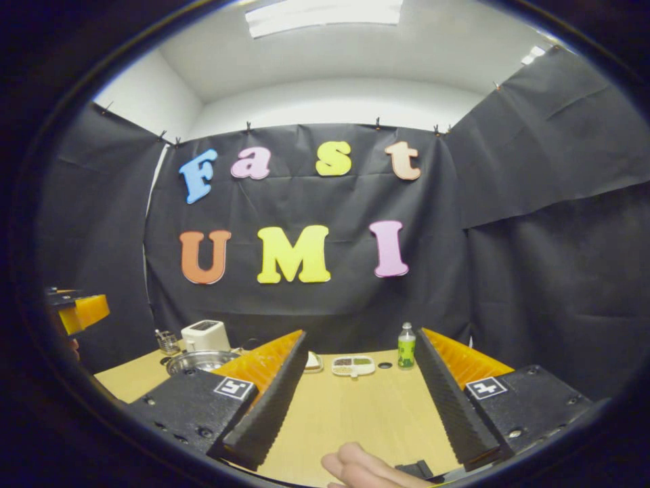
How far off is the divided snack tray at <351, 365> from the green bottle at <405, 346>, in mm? 225 millimetres
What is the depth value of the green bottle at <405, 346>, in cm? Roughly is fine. 64 centimetres
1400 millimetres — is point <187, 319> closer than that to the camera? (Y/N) Y
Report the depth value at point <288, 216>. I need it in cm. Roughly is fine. 114 centimetres
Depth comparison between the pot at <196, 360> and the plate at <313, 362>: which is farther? the plate
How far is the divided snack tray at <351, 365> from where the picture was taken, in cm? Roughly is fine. 70 centimetres
